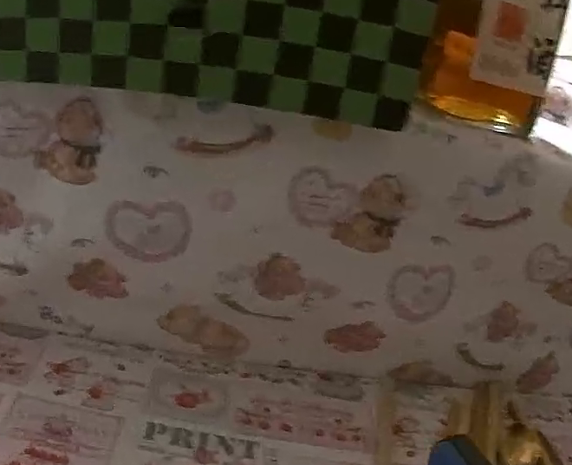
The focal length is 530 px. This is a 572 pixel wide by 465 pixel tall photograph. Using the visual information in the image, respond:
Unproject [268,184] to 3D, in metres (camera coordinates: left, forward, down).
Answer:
(0.007, 0.225, -0.020)

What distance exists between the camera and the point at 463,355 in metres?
0.285

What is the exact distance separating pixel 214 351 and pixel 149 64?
15.3 centimetres

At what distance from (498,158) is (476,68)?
0.042m

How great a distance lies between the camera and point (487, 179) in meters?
0.236

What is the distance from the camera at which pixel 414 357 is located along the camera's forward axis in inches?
11.10

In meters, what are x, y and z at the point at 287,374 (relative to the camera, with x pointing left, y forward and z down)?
(-0.002, 0.281, 0.076)

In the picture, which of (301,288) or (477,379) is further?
(477,379)

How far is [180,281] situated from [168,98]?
8.6cm

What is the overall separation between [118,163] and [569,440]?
0.299 metres

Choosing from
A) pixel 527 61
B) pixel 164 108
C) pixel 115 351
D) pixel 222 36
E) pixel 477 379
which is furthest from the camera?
pixel 477 379

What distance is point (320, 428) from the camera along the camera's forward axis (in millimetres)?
252

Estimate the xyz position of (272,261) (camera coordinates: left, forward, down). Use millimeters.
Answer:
(6, 242, 13)

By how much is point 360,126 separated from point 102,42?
0.107 meters

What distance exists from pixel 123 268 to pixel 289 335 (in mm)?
90

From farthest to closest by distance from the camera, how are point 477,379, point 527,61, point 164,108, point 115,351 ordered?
point 477,379, point 115,351, point 527,61, point 164,108

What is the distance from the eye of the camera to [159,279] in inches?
9.56

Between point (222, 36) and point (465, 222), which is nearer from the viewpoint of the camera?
point (222, 36)

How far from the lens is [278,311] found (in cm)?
25.8

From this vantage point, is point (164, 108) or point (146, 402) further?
point (146, 402)

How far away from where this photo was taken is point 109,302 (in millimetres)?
250

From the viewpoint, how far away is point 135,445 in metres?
0.216

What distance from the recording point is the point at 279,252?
24.0 cm
